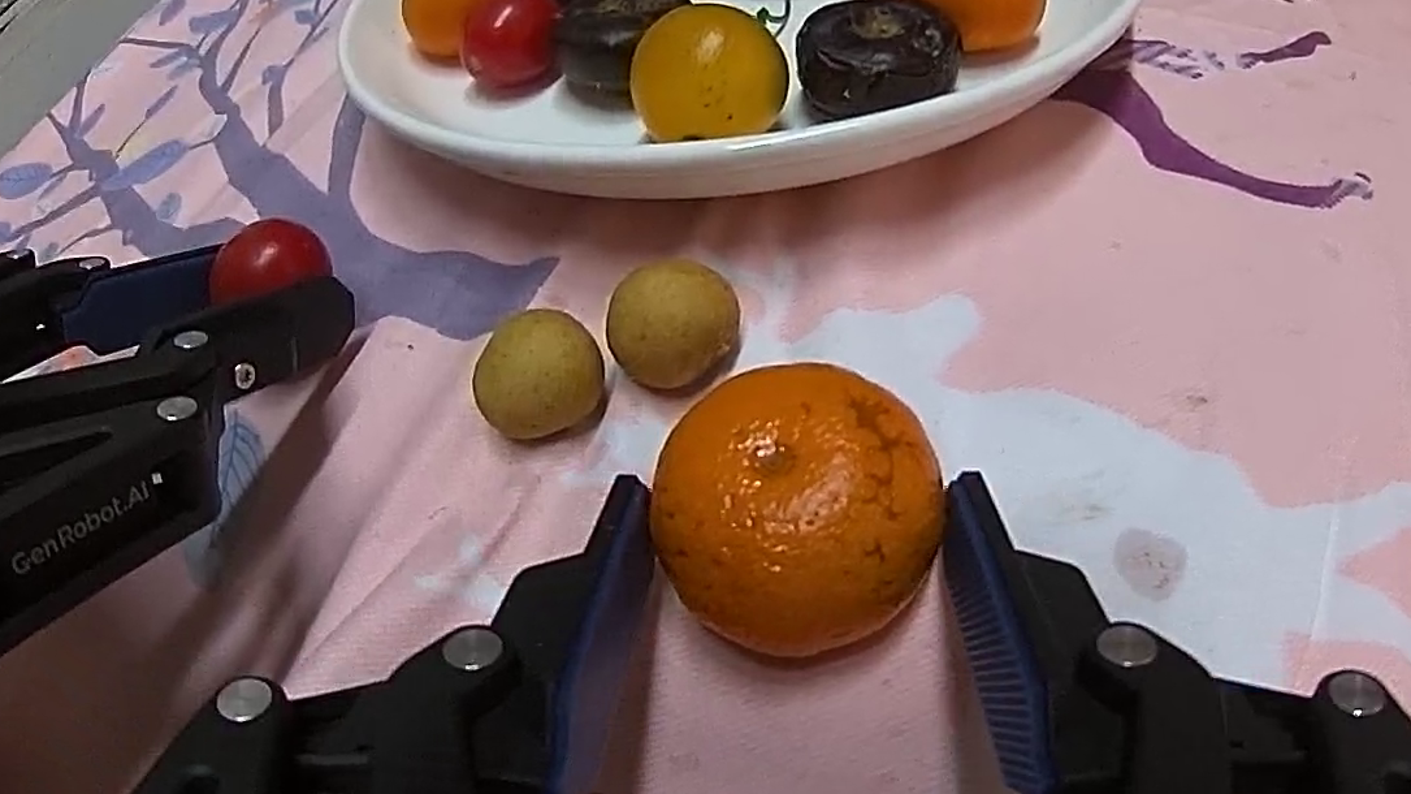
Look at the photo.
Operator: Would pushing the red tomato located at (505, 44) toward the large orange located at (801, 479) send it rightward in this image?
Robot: yes
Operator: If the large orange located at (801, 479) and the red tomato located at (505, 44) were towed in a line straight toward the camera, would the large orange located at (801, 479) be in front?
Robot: yes
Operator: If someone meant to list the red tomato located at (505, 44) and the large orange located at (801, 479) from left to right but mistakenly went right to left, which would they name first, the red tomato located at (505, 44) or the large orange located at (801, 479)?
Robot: the large orange
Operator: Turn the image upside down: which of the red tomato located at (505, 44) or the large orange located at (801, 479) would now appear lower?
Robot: the red tomato
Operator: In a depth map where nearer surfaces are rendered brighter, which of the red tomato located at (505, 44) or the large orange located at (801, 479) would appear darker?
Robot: the red tomato
